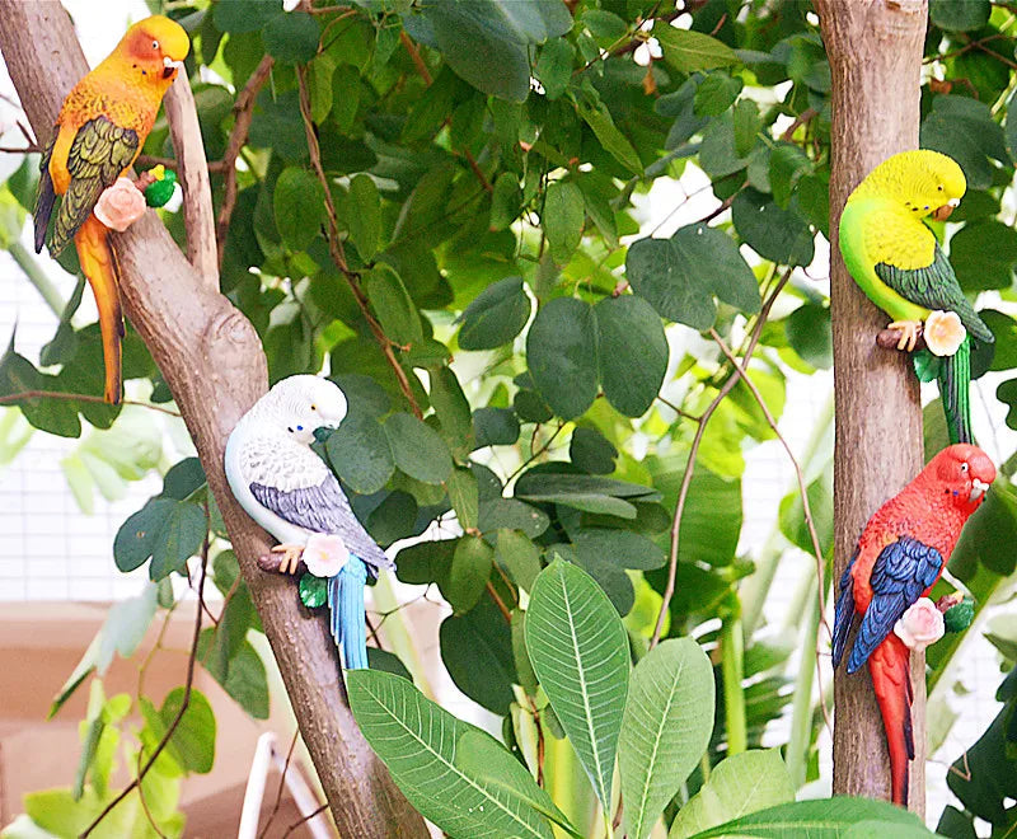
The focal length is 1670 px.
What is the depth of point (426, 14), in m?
1.20
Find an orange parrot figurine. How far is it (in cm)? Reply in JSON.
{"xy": [103, 160], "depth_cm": 113.1}
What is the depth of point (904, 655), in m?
1.07
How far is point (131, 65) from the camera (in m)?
1.14
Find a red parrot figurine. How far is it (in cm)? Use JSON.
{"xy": [901, 581], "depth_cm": 105.9}
